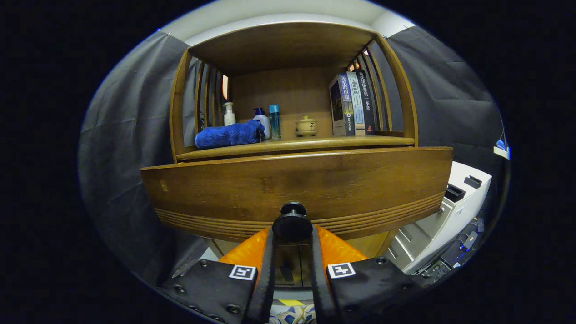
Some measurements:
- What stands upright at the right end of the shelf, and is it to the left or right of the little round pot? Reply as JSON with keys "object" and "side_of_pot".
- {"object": "books", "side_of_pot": "right"}
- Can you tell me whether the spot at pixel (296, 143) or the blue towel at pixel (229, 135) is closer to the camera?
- The spot at pixel (296, 143) is closer to the camera.
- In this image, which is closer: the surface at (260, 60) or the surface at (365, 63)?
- Should be the surface at (365, 63).
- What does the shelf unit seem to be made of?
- Brown wood
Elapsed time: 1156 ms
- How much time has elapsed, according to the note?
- 1156 ms
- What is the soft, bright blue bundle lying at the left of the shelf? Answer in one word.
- Towel
